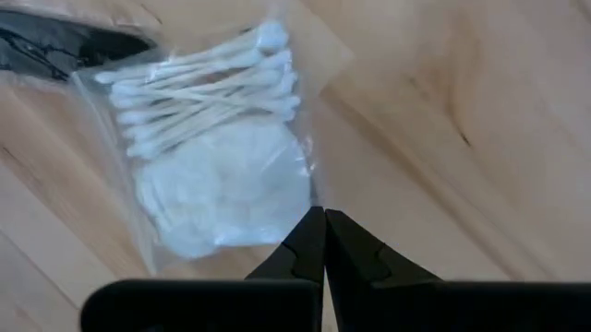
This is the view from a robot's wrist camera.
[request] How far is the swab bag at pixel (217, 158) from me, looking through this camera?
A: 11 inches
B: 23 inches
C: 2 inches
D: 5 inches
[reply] D
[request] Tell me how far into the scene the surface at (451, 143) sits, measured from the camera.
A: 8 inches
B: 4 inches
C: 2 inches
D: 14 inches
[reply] B
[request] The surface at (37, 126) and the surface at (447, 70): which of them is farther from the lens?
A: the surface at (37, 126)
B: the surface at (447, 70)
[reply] A
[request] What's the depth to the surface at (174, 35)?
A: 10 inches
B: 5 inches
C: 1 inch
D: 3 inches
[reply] B
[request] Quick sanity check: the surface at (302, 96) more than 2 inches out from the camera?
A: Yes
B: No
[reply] A
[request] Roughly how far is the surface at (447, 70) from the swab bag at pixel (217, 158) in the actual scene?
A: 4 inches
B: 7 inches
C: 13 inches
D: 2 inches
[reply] A
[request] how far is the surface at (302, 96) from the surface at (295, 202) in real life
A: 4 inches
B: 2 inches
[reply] B
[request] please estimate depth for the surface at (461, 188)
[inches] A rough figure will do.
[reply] 4 inches
